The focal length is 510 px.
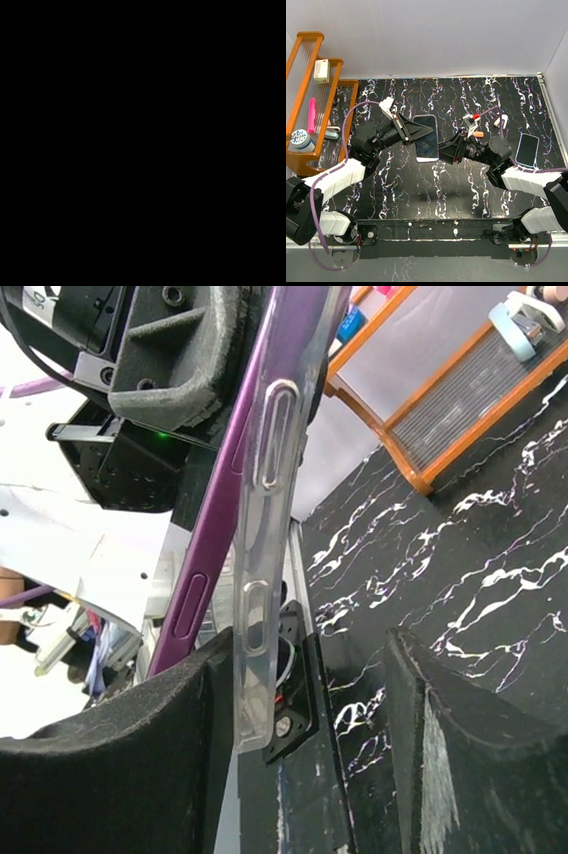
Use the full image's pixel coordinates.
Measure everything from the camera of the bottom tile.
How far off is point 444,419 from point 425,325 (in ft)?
0.51

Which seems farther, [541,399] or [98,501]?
[541,399]

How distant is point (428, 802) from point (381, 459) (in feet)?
2.06

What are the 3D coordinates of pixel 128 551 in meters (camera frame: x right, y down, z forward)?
(-0.136, -0.016, 0.471)

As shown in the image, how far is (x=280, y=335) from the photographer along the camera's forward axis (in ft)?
0.28

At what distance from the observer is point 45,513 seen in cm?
45.5

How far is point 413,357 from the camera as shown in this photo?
0.65 metres

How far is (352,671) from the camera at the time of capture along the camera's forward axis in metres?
0.47

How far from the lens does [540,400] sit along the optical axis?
46.9 centimetres

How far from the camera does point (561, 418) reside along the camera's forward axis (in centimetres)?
43.0

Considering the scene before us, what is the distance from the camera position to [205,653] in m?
0.12

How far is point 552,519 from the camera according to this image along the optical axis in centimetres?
37.5

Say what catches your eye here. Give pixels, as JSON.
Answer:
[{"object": "clear case", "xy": [272, 512]}, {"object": "purple phone", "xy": [219, 539]}]

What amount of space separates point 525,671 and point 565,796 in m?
0.32

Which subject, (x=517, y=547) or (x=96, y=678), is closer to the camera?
(x=517, y=547)

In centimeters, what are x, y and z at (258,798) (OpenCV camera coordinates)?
(-2.2, 21.0, 47.1)

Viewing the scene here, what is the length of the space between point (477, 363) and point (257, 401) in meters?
0.57

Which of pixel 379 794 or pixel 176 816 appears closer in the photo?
pixel 176 816
